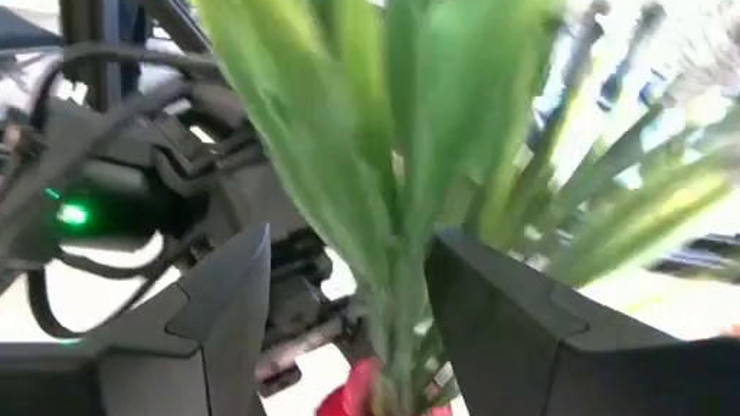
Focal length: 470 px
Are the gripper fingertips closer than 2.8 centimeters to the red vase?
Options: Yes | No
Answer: No
